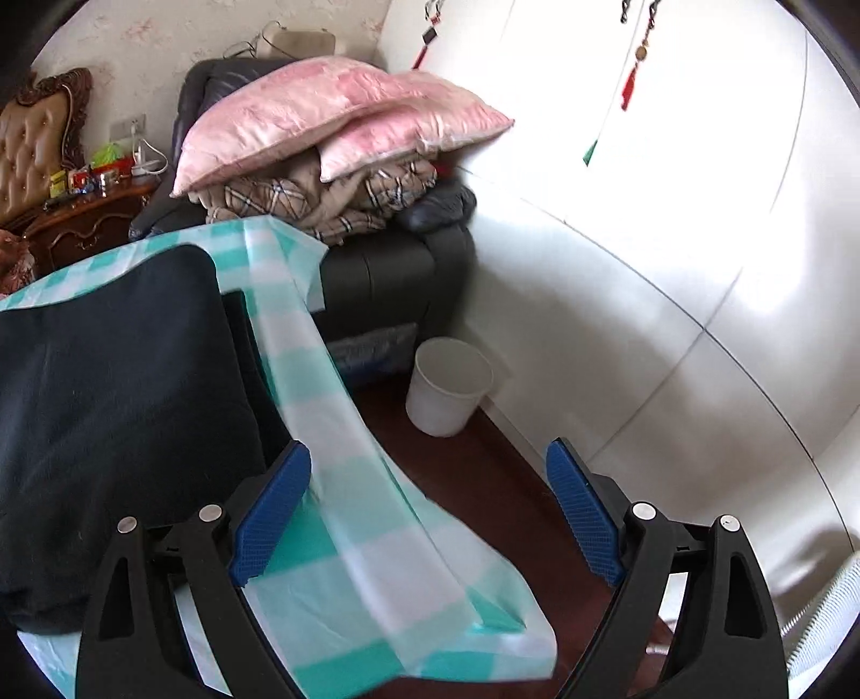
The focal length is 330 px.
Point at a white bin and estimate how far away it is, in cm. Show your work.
Pixel: (452, 375)
Opposite edges: (439, 436), (460, 340)
Span in the image = √((460 − 439)² + (436 − 340)²) = 98 px
True span ≈ 29.6 cm
Depth = focal length × true span ÷ span in the image = 330 × 29.6 ÷ 98 = 99.7 cm
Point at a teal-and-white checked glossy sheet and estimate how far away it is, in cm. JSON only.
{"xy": [374, 588], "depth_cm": 14.8}
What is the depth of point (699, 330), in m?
0.50
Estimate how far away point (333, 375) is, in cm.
26.0
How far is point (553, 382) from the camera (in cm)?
84.6
